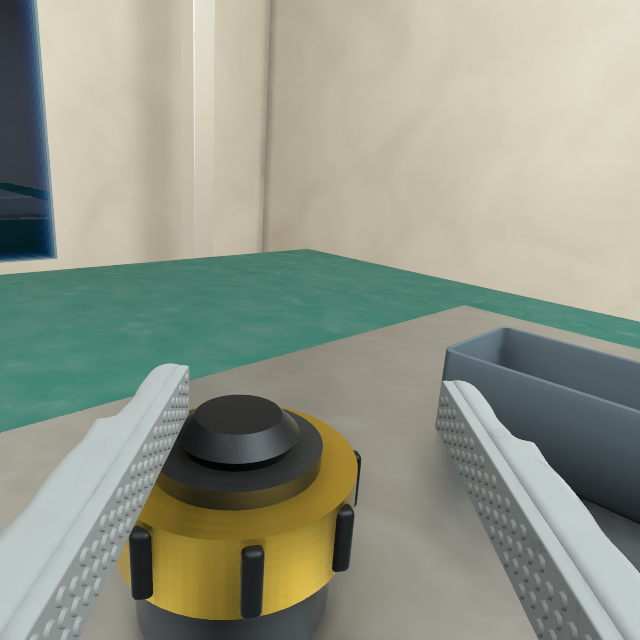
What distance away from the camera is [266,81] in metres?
2.087

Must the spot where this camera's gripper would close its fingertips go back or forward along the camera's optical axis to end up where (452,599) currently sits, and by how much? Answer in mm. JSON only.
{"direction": "forward", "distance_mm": 20}

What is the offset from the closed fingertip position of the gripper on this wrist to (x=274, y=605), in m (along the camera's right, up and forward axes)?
(-0.011, -0.055, -0.025)

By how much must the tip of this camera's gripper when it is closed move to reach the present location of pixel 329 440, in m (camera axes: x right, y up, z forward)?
(0.005, -0.019, 0.017)

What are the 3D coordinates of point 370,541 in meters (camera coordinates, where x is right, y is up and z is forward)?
(0.021, -0.093, 0.213)

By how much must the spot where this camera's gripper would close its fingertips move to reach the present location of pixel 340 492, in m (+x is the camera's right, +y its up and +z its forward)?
(0.008, -0.028, -0.012)

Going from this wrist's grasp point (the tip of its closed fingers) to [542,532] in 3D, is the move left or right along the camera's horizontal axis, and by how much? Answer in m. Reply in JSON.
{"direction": "right", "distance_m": 0.044}

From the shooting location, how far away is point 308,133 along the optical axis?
1.978m

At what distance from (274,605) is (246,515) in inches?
1.04

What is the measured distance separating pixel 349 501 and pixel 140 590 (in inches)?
2.49

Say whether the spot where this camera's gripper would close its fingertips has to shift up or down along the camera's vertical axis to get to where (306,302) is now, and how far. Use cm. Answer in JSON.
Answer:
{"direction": "up", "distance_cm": 4.6}

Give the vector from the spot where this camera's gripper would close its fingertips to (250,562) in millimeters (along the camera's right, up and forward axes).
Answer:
(-16, -37, -36)

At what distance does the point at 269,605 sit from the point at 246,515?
0.026 m

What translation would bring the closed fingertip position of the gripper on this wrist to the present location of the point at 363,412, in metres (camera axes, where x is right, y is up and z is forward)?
(0.030, -0.034, 0.160)

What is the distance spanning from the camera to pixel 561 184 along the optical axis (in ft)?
4.479

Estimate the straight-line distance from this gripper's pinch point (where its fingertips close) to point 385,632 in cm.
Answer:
8.4

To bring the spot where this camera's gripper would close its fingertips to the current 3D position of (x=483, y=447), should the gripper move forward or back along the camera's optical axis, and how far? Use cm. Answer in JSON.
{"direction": "back", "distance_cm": 4.0}

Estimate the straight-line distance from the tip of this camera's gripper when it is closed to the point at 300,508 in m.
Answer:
0.036

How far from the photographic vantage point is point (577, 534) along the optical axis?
96mm

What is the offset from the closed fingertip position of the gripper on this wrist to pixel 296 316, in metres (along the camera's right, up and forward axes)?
(-0.024, 0.029, 0.396)
